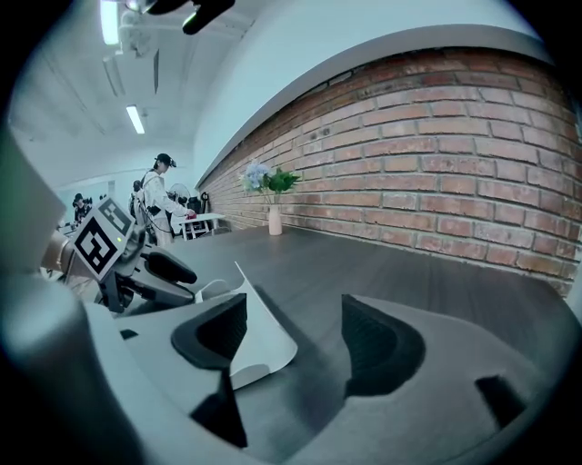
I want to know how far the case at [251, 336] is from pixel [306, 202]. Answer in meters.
0.594 meters.
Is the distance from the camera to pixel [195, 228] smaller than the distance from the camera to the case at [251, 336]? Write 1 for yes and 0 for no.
0
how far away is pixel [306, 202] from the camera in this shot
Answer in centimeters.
66.1 centimeters.
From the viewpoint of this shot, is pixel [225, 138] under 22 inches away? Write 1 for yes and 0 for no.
0
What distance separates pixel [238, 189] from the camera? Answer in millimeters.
1251 millimeters.
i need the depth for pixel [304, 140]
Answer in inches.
23.4 inches.
